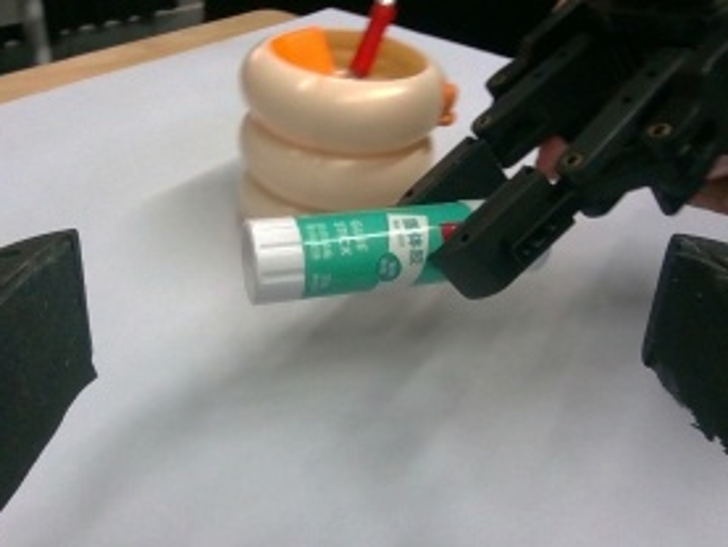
depth reading for the red pen at (385, 9):
0.298 m
the green glue stick at (342, 251) span across:
0.023 m
the green glue stick at (342, 251) length:
0.057 m
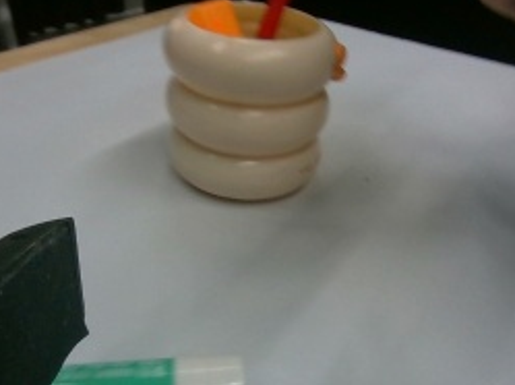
depth reading for the red pen at (271, 17):
0.278 m
the cup at (247, 98) span across:
0.096 m
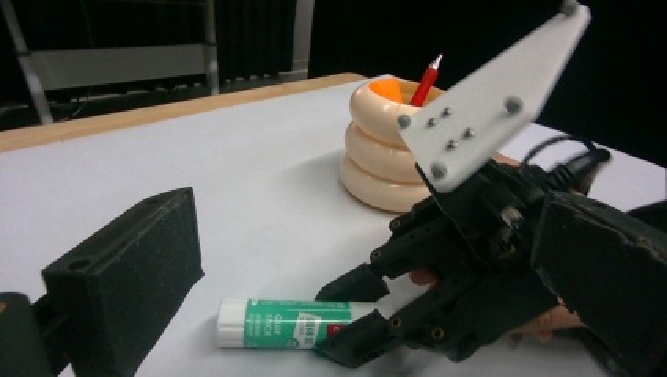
depth reading for the cream holder at (381, 178):
0.298 m
